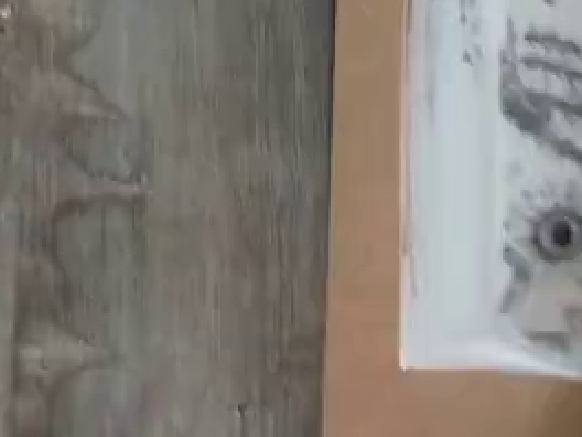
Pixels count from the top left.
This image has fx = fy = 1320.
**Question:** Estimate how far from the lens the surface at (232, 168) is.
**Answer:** 0.419 meters

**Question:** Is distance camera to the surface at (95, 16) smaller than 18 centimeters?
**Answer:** no

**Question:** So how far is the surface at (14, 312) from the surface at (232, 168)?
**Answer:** 0.079 meters

